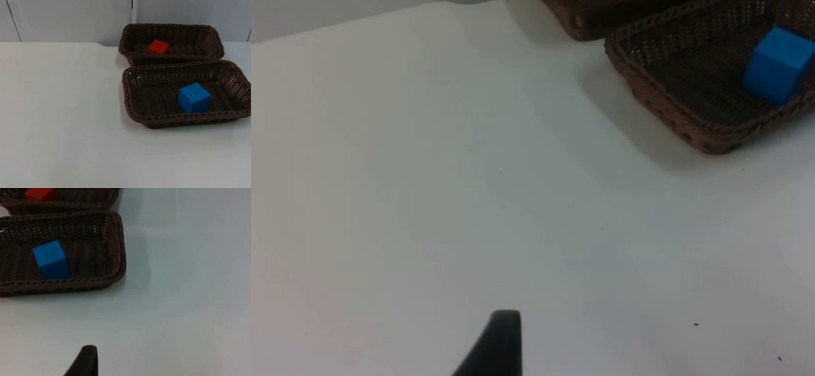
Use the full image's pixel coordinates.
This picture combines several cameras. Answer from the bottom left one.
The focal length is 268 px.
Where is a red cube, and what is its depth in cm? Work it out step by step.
Position in the image: (41, 191)
Edges: (27, 190), (55, 191)
Apparent size = sqrt((55 - 27)^2 + (191 - 190)^2) = 28 px
True size ≈ 6.3 cm
Distance from the camera = focal length * true size / apparent size = 268 * 6.3 / 28 = 60.3 cm
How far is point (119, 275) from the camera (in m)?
0.442
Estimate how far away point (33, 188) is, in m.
0.615
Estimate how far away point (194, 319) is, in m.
0.446
